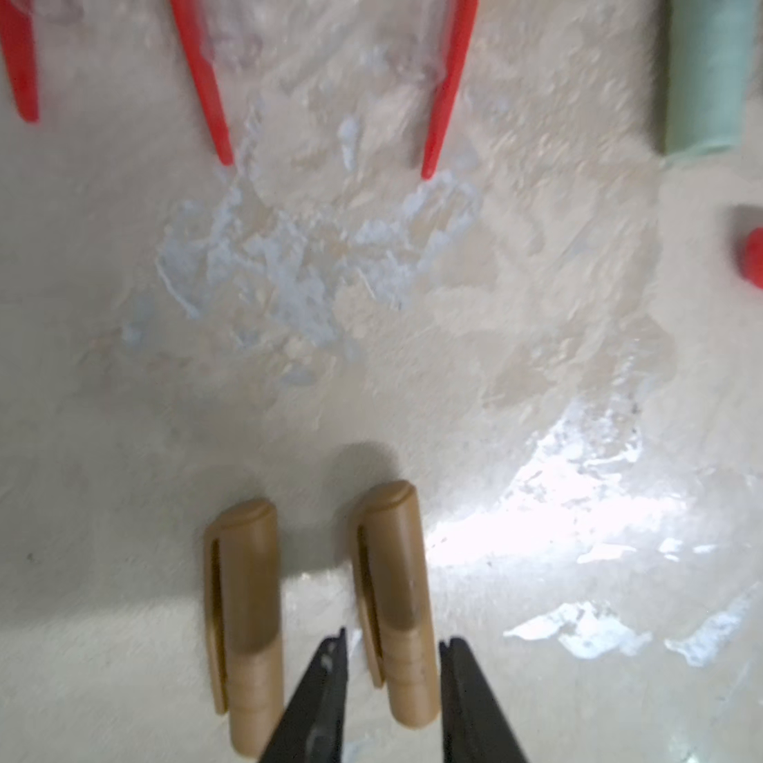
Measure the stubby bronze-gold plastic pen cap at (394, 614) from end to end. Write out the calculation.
Physical size ~ 5.8 cm
Opposite edges: (380, 485), (408, 728)
Size in pixels = sqrt((408 - 380)**2 + (728 - 485)**2) = 245 px
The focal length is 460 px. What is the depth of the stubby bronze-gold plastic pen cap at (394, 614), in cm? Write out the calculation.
Distance = focal length * physical size / size in pixels = 460 * 5.8 / 245 = 10.9 cm
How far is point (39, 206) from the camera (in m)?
0.089
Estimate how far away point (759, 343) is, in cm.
11.6
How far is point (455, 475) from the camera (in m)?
0.113
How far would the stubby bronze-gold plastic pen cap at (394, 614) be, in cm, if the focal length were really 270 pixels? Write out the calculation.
Distance = focal length * physical size / size in pixels = 270 * 5.8 / 245 = 6.4 cm
